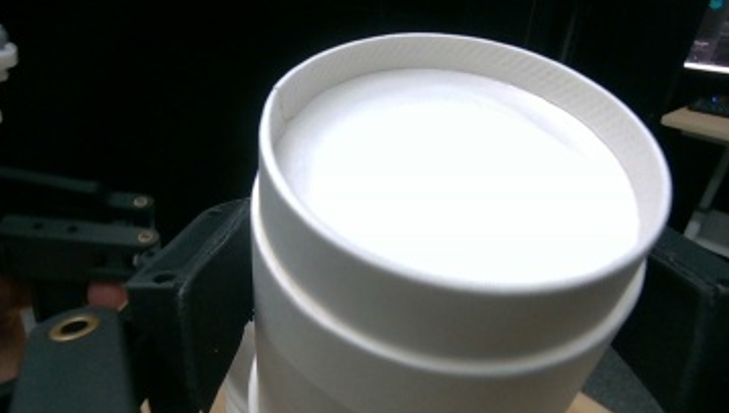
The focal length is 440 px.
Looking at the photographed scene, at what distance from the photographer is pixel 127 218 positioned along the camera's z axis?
0.550ft

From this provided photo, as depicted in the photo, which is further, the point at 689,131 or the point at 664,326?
the point at 689,131

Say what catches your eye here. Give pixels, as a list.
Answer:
- cup wall (453, 300)

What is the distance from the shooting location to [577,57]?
1977mm

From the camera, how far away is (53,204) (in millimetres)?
158

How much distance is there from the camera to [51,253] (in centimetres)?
14.2

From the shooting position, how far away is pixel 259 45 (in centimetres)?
130.0

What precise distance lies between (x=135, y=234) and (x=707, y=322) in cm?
15.8

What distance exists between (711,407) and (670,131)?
1.782 meters

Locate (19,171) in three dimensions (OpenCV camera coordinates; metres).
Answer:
(-0.123, -0.012, 0.159)

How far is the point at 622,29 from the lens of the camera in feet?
5.517

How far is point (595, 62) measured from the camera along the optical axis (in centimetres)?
188.5

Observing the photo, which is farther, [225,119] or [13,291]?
[225,119]

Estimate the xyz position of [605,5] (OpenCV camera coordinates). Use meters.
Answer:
(1.006, -0.842, 1.812)

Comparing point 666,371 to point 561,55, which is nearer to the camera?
point 666,371

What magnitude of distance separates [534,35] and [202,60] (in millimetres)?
985

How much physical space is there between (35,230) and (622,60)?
6.449 ft

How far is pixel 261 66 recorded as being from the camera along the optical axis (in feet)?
4.344
